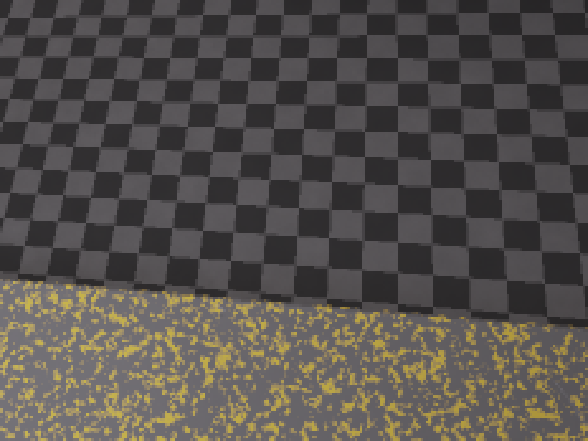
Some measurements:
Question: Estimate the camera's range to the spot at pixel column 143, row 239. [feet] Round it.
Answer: Somewhere near 5 feet.

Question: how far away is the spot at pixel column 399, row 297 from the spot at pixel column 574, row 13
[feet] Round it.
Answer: It's about 2 feet.

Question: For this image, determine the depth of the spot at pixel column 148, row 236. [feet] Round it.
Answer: Maybe 5 feet.

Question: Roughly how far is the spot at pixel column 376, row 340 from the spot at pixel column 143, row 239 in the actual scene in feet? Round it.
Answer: Approximately 4 feet.

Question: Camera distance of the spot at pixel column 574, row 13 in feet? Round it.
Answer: Estimated at 5 feet.

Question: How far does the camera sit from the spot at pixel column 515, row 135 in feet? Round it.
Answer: The spot at pixel column 515, row 135 sits about 5 feet away.

